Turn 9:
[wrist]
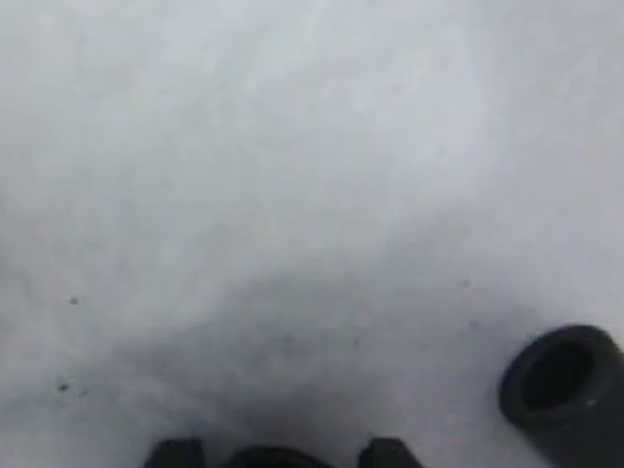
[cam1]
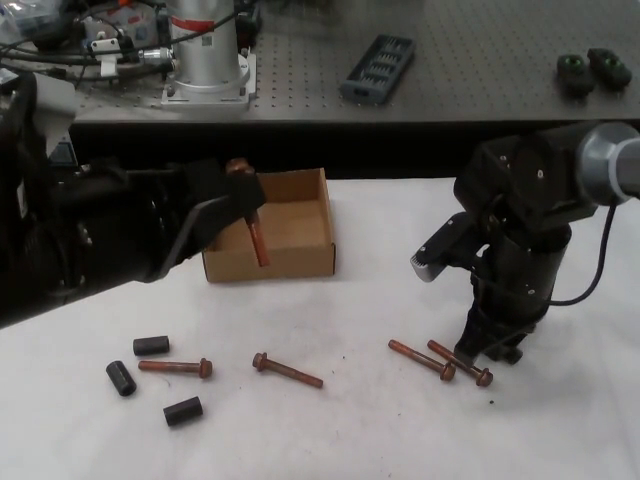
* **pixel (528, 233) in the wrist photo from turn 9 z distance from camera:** 12.9 centimeters.
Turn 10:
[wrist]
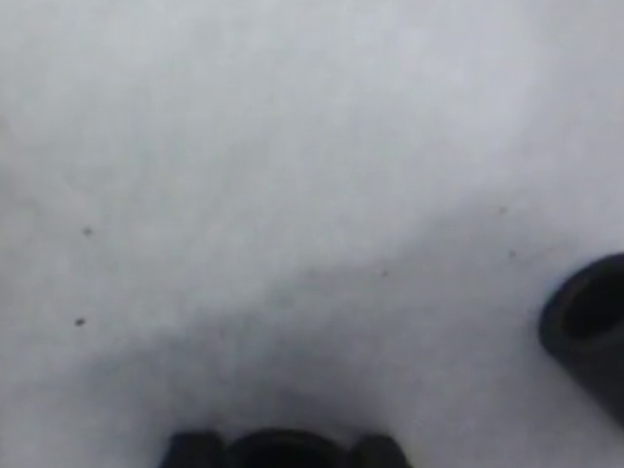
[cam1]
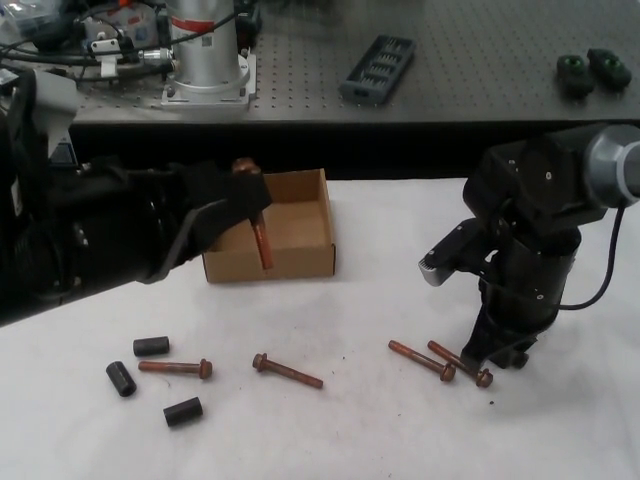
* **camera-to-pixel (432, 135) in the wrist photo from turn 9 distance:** 12.1 centimeters.
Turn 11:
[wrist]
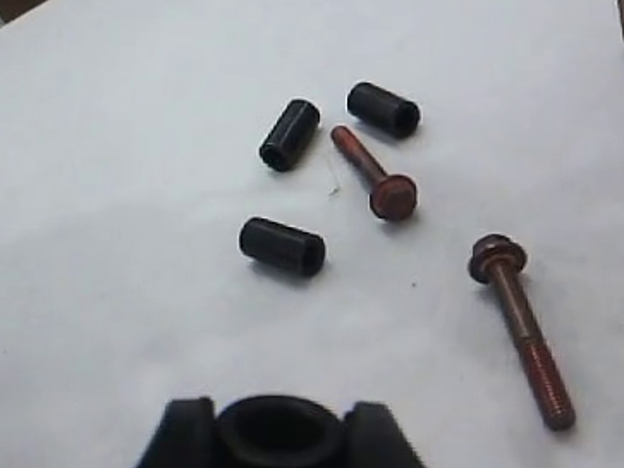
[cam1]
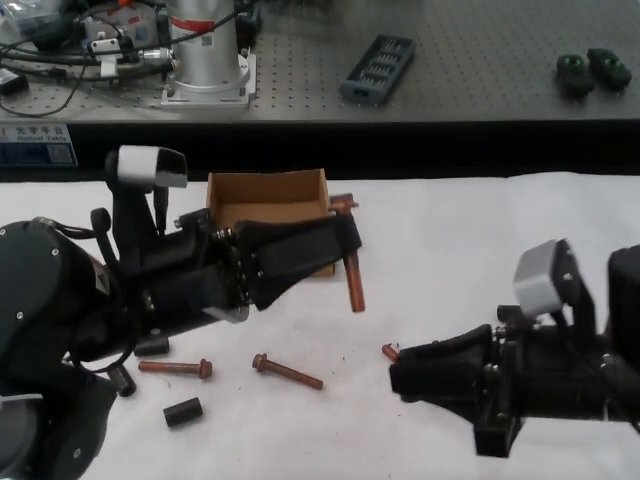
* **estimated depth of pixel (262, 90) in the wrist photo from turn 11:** 45.5 centimeters.
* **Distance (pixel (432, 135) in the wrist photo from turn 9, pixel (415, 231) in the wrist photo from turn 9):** 1.5 centimeters.
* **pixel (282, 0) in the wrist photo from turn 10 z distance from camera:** 10.3 centimeters.
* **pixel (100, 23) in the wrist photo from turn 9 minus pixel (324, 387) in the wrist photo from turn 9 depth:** -2.3 centimeters.
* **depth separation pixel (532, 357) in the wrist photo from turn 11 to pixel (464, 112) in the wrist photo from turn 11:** 11.5 centimeters.
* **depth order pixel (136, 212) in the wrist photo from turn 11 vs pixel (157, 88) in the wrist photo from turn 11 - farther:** Pixel (157, 88) in the wrist photo from turn 11.
